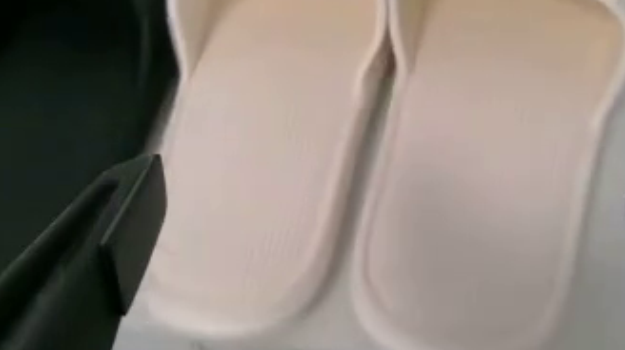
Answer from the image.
What's the range from the camera to the spot at pixel [564, 33]? Reply in plain English.
Answer: Estimated at 12.0 inches.
Which is the more faraway one, the spot at pixel [624, 244] or the spot at pixel [563, 54]? Reply in plain English.
Answer: The spot at pixel [563, 54] is the farther one.
Is the spot at pixel [136, 126] nearer than 5 inches to the camera or not? Answer yes or no.
Answer: no
How far away from the viewer does the spot at pixel [111, 145] sit? Reply in plain English.
Answer: Looks like 11.3 inches.
What's the length of the vector from the spot at pixel [564, 33] to the spot at pixel [189, 223]? Reply in plain English.
Answer: Roughly 8.0 inches.
What's the distance from my viewpoint to the spot at pixel [189, 223]? Reply in plain English.
Answer: The depth is 11.1 inches.
Give the depth of the spot at pixel [601, 122] relative to the camera. Reply in plain English.
Answer: Looks like 11.2 inches.
